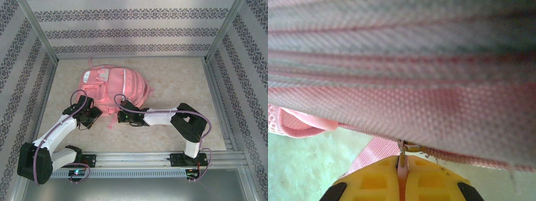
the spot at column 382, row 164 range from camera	0.079 m.
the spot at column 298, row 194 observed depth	0.184 m.
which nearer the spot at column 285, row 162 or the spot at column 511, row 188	The spot at column 511, row 188.
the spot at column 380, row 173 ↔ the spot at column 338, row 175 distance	0.109 m.
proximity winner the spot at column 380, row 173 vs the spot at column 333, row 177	The spot at column 380, row 173.
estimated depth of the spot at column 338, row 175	0.157 m.
